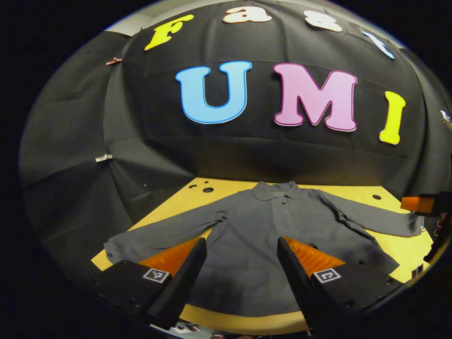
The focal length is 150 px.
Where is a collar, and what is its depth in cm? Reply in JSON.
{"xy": [289, 187], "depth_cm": 64.1}
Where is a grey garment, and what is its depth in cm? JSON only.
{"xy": [241, 287], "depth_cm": 21.9}
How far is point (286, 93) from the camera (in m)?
0.476
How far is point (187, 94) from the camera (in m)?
0.538
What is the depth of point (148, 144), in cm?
71.3
